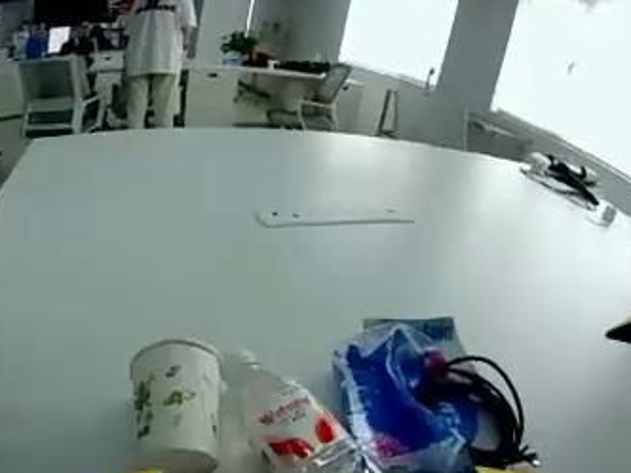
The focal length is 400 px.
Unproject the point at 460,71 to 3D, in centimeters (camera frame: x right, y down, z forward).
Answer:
(119.4, -142.9, 302.1)

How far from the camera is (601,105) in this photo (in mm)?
2080

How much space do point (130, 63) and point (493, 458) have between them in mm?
2885

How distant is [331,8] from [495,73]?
2.68 meters

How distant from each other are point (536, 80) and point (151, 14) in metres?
2.71

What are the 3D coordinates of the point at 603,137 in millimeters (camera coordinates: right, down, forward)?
(1884, -743, 2109)

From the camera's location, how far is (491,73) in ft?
9.05

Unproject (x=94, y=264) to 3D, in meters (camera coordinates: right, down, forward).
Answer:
(-0.265, 0.026, 0.429)

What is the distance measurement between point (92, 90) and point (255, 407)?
2998mm

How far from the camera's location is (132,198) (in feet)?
1.98

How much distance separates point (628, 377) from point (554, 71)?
2.71 metres

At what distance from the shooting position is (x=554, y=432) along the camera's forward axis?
318mm

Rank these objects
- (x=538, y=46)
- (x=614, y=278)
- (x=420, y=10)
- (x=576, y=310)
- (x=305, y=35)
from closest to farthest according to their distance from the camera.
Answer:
(x=576, y=310) < (x=614, y=278) < (x=538, y=46) < (x=420, y=10) < (x=305, y=35)

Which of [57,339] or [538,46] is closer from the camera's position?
[57,339]

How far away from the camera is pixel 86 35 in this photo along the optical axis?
247.1 cm

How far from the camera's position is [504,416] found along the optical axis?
1.006 feet

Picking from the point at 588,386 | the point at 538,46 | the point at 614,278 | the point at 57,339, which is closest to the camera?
the point at 57,339

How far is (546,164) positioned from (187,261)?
5.733 ft

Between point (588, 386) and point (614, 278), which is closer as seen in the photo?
point (588, 386)

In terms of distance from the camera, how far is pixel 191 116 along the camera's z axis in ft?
9.98

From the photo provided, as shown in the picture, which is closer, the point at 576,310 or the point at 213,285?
the point at 213,285

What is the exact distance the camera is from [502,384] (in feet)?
1.22

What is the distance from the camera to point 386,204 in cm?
77.0
